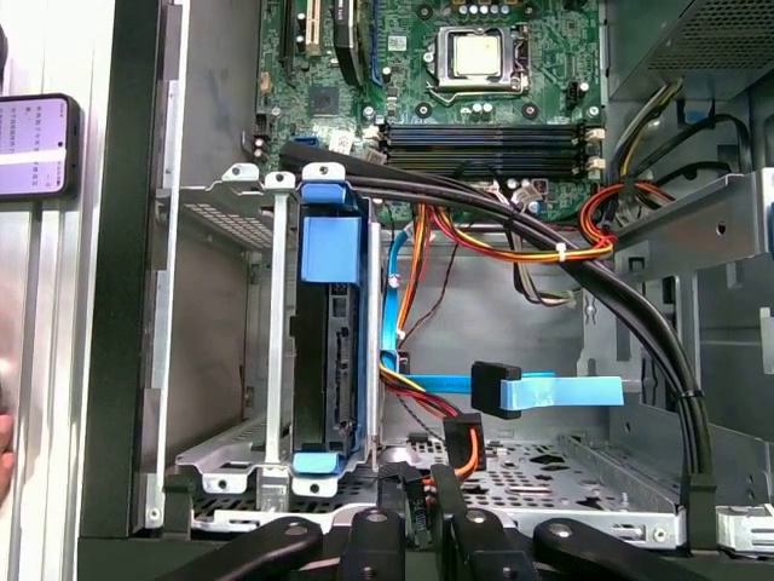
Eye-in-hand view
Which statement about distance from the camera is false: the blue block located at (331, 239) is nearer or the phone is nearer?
The phone is nearer
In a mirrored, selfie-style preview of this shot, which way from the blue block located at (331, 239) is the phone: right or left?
Right
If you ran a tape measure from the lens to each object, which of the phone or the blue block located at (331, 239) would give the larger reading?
The phone
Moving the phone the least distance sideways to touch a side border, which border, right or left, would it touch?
Left
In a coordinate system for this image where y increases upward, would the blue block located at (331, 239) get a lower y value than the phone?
Yes
